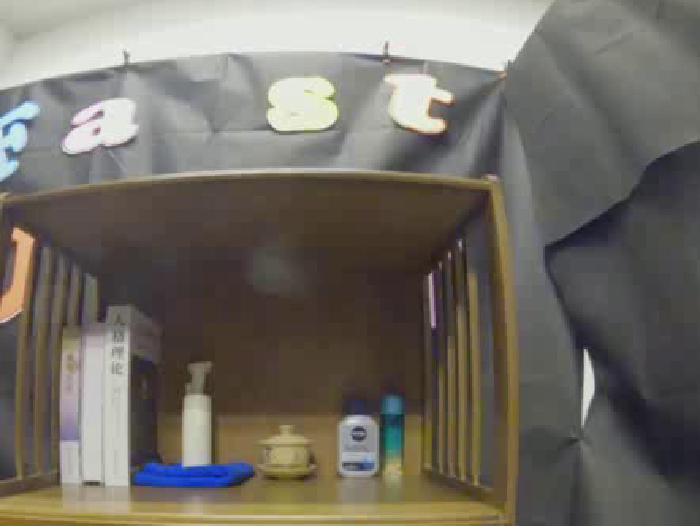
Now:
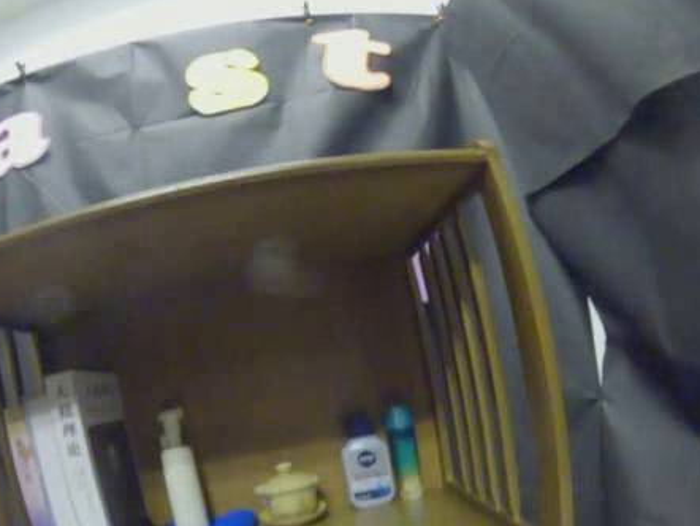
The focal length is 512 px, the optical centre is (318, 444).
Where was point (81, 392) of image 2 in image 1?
[134, 325]
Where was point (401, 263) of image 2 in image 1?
[418, 277]
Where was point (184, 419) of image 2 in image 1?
[210, 372]
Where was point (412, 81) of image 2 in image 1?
[465, 131]
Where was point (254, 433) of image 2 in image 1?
[264, 396]
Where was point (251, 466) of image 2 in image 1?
[256, 424]
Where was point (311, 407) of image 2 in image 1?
[317, 383]
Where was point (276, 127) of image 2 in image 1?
[337, 153]
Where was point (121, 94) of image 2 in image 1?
[209, 98]
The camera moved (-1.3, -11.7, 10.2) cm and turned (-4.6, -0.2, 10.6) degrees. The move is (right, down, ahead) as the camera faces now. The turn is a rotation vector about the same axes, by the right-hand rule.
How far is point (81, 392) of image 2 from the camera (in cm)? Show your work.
In image 1: (134, 325)
Lens distortion: too large to triangulate
Depth ≈ 53.2 cm
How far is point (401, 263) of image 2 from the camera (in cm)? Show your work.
In image 1: (418, 277)
Lens distortion: too large to triangulate
Depth ≈ 64.5 cm
